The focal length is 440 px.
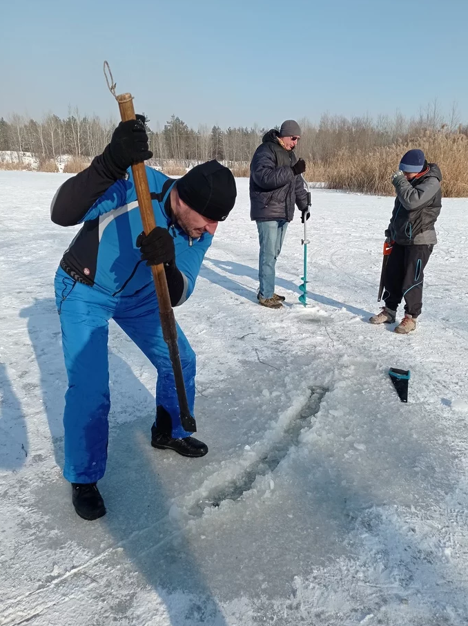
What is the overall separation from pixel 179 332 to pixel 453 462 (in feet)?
5.86

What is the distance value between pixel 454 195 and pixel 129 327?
15091 millimetres

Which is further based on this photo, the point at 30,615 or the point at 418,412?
the point at 418,412

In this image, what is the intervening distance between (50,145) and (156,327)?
61860mm

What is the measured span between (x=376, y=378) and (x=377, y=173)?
1486 centimetres

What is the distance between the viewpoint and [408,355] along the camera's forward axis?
395 centimetres

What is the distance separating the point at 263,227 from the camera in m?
5.03

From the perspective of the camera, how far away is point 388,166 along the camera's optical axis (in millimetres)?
15956

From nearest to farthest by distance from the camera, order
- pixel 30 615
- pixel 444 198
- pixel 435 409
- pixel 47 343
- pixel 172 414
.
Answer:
pixel 30 615 → pixel 172 414 → pixel 435 409 → pixel 47 343 → pixel 444 198

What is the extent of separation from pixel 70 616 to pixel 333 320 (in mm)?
3678

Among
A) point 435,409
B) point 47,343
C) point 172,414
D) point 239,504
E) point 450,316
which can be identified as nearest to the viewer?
point 239,504

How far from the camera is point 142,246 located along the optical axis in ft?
6.47

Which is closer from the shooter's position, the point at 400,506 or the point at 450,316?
the point at 400,506

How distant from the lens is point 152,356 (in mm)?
2600

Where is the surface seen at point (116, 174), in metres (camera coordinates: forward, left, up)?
(1.87, 0.50, 0.58)

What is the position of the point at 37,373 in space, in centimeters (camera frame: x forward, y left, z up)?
(349, 155, -48)

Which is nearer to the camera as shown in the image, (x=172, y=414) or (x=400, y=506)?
(x=400, y=506)

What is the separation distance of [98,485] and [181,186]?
5.40 ft

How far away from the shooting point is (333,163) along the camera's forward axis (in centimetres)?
2024

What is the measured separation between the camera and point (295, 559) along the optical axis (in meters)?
1.95

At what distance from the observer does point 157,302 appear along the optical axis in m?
2.49

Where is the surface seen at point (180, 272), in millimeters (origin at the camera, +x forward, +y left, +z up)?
(2264, 274, 207)

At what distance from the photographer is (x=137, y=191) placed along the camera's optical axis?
1.94 meters
